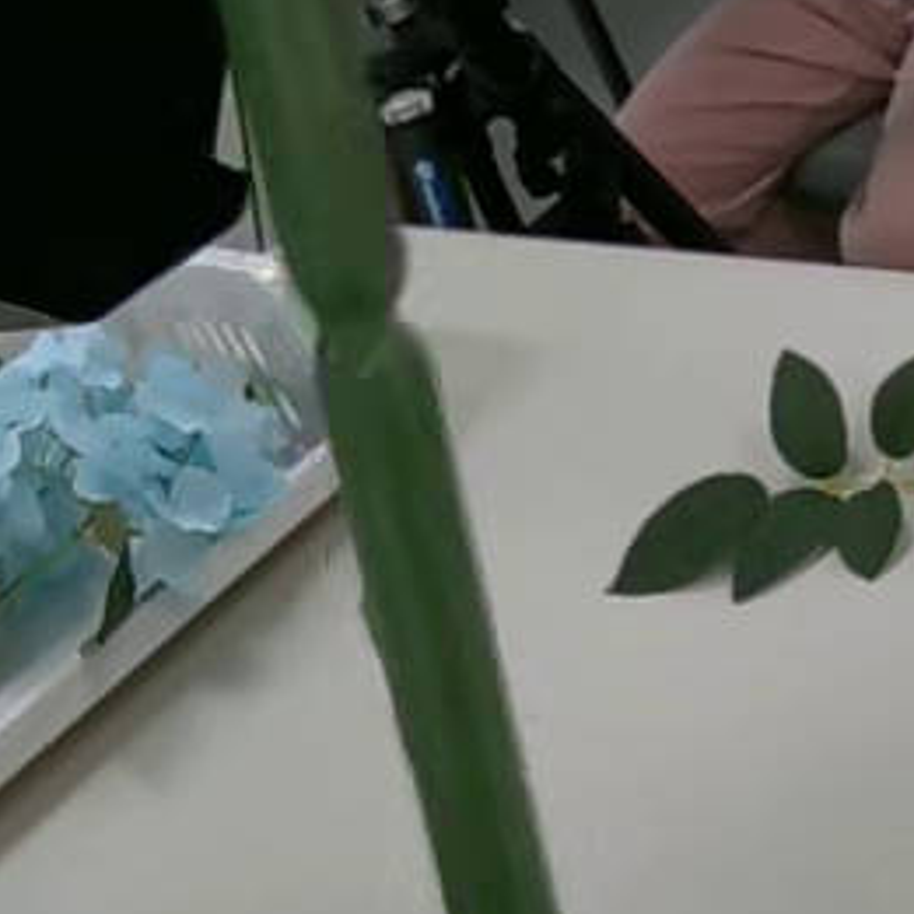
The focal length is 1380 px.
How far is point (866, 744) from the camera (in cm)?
44.3
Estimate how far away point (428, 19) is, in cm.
99.4
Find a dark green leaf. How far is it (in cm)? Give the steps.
Location: (702, 527)
Opposite edges: (635, 595), (752, 478)
Span in pixels = √((752 - 635)² + (595 - 478)²) = 165 px
Physical span ≈ 6.6 cm
Depth = focal length · physical span / span in pixels = 1380 · 6.6 / 165 = 55.2 cm
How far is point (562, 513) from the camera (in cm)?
62.1
